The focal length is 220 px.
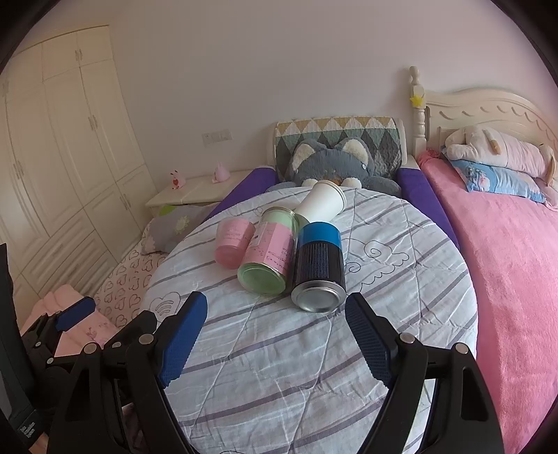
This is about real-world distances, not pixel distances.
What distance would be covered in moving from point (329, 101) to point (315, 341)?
1.213 m

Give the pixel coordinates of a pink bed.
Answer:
(516, 262)

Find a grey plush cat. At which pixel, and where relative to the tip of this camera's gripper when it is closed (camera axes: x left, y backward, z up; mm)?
(335, 164), offset (-269, -767, 370)

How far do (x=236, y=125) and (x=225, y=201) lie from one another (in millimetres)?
707

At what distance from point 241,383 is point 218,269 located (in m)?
0.203

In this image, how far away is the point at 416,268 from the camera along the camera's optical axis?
0.870ft

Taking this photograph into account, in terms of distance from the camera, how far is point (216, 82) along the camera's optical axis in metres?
1.116

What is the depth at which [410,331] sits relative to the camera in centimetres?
19.6

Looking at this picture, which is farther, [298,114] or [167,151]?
[167,151]

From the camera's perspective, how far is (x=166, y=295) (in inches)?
12.87

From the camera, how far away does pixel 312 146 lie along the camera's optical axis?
0.955m

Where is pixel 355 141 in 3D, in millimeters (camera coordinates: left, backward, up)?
(-375, -881, 453)

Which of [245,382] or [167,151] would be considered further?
[167,151]

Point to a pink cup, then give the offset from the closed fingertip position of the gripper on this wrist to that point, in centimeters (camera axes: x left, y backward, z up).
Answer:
(233,241), offset (6.5, -20.0, 3.3)

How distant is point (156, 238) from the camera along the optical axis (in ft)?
3.991

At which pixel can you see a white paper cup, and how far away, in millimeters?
(321,204), 365 millimeters

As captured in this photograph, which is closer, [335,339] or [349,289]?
[335,339]

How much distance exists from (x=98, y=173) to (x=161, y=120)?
2.348 ft

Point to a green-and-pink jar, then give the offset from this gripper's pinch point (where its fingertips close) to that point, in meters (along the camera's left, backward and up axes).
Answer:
[270, 257], offset (0.006, -0.142, 0.014)

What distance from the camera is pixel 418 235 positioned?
0.314 metres

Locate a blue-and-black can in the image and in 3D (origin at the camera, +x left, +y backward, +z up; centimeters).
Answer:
[319,267], at (-5.0, -23.7, -3.2)

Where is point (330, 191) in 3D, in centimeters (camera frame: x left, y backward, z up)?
(-9.9, -37.1, 8.5)

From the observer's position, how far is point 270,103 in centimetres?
112.4
